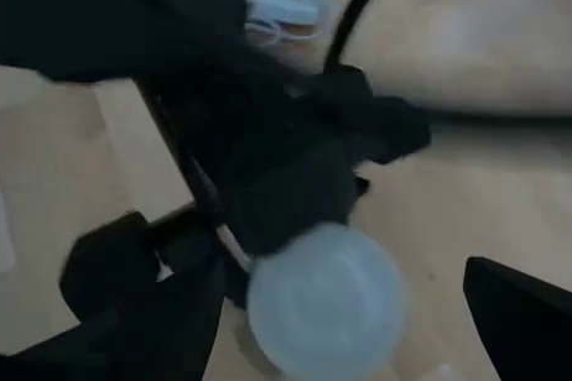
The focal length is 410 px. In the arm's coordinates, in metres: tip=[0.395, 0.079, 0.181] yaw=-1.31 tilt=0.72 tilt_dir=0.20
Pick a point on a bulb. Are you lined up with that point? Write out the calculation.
Bulb: pixel (327, 302)
Spot straight below the gripper: (305, 319)
Gap right in the picture ≈ -0.002 m
Gap up in the picture ≈ -0.006 m, after correcting for the viewing angle (in raw pixels, the point is above the landing spot)
Picture right, in the arm's axes = (cos(yaw), sin(yaw)) = (cos(-1.31), sin(-1.31)) = (0.258, -0.966)
Picture up, in the arm's axes = (-sin(yaw), cos(yaw)) = (0.966, 0.258)
Move = gap right * picture right + gap up * picture up = -0.002 * (0.258, -0.966) + (-0.006) * (0.966, 0.258) = (-0.006, 0.000) m
Target = tip + move = (0.395, 0.079) + (-0.006, 0.000) = (0.389, 0.079) m
Distance to move = sqrt((-0.006)^2 + 0.000^2) = 0.006 m
Lined up (within 0.02 m)? 0.006 < 0.02, so yes
